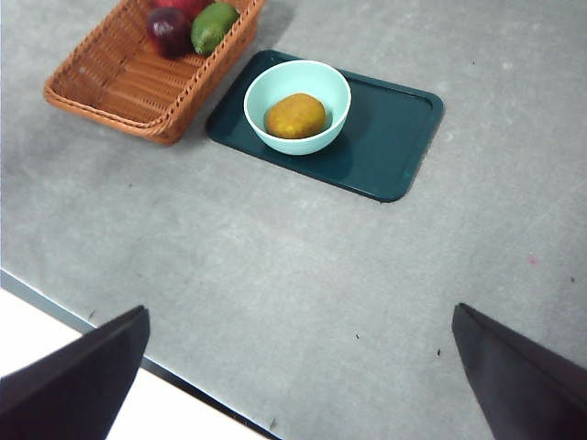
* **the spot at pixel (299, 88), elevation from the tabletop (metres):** 0.03
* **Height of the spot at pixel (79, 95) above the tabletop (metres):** 0.03
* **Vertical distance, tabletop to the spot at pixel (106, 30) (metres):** 0.06
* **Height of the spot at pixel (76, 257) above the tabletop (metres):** 0.00
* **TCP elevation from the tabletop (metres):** 0.28
